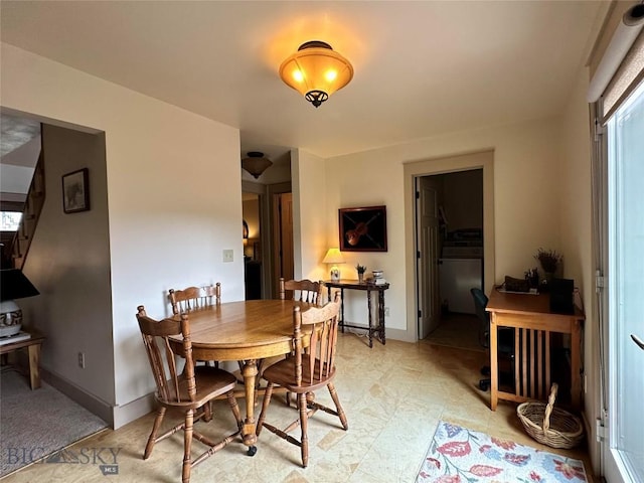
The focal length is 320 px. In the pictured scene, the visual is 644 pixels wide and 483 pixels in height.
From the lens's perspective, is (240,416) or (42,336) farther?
(42,336)

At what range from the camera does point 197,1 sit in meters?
1.46

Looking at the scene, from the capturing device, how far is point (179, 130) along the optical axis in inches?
106

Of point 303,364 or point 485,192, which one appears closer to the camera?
point 303,364

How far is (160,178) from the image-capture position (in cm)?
253

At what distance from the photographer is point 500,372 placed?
9.34ft

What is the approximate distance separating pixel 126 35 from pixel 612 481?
337 centimetres

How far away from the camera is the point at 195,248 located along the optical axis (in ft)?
9.21

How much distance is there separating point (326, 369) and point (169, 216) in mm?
1734

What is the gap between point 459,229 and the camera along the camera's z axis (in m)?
5.51

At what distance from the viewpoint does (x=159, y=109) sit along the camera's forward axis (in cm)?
253

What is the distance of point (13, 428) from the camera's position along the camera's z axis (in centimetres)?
228

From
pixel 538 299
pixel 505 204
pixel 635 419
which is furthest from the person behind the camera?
pixel 505 204

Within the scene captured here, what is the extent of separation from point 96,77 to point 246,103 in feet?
3.31

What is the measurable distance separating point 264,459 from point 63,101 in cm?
255

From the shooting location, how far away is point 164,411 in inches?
74.2

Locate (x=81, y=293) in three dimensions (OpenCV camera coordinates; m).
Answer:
(-1.90, 0.41, 2.49)

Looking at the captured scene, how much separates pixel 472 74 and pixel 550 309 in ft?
5.70

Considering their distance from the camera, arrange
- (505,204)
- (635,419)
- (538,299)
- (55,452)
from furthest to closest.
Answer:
(505,204), (538,299), (55,452), (635,419)

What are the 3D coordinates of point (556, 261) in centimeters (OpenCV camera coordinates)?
(219, 18, 295)

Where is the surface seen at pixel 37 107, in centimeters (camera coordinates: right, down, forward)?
(-172, -81, 191)

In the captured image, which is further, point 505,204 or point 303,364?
point 505,204

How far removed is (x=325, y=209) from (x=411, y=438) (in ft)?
9.91
